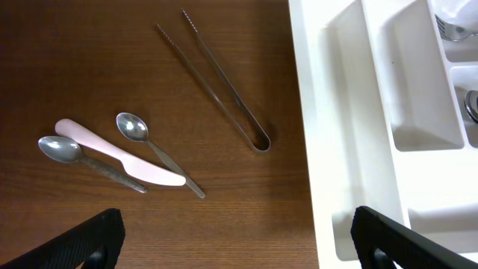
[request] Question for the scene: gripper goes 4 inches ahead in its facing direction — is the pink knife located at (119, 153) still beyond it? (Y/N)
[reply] Y.
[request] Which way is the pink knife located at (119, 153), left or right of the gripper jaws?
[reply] Left.
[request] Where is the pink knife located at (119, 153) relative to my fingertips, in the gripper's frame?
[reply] 5.6 inches to the left, 3.0 inches down, 7.1 inches forward.
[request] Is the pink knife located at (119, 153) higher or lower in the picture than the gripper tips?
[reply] Higher.
